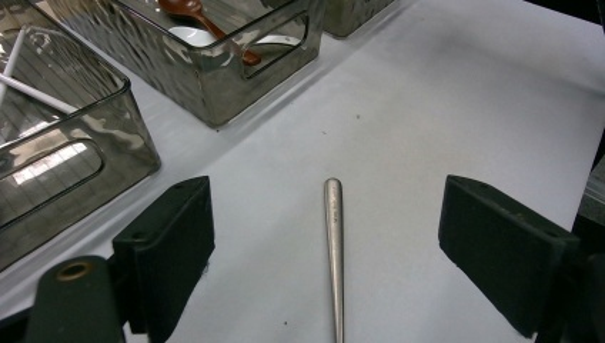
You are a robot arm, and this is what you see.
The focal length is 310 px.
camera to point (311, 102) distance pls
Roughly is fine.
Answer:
11 in from the camera.
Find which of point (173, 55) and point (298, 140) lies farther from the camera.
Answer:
My answer is point (298, 140).
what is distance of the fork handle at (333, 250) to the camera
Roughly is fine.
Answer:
8 in, roughly.
